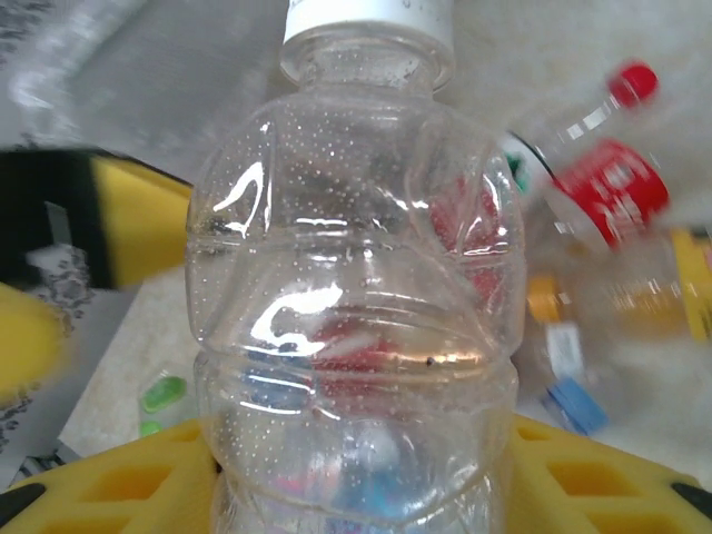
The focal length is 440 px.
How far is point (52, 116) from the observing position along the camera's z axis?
27.0 cm

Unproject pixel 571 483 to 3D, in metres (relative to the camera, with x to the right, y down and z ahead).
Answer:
(0.031, 0.031, 0.063)

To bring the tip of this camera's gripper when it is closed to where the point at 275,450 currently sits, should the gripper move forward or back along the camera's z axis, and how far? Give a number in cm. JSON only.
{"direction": "back", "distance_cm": 3.0}

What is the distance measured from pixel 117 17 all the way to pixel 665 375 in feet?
1.196

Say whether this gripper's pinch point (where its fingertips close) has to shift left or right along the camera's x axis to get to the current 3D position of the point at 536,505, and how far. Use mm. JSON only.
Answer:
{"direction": "right", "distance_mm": 28}

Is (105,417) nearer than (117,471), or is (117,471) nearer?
(117,471)

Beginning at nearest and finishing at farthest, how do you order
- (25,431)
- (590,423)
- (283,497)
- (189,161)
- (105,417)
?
(283,497) < (590,423) < (189,161) < (105,417) < (25,431)

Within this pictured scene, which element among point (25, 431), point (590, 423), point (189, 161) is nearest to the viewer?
point (590, 423)

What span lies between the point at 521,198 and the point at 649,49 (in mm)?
194

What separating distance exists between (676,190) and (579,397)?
6.70 inches

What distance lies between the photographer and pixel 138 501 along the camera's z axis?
0.059 meters

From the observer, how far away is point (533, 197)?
0.314 metres

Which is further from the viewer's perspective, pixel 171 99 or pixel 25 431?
pixel 25 431

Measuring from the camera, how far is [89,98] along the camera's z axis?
10.23 inches

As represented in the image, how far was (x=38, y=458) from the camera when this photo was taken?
656 mm

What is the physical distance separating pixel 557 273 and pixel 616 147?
0.086 meters

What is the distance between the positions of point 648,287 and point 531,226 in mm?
90

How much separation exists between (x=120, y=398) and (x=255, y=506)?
60.9 centimetres

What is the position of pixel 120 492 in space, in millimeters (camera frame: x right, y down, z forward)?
(-36, 34, 67)

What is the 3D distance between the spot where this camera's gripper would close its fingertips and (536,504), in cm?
3.7

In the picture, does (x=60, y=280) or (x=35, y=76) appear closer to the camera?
(x=35, y=76)

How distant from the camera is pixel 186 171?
0.304 metres

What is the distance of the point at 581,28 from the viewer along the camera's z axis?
0.424 metres

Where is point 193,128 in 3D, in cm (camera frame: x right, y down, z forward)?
(-10.8, -9.4, 28.7)

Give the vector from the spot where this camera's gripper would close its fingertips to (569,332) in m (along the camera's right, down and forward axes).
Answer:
(0.122, -0.001, 0.158)

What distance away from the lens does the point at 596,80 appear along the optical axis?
1.255 ft

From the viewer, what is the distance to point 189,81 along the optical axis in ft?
0.875
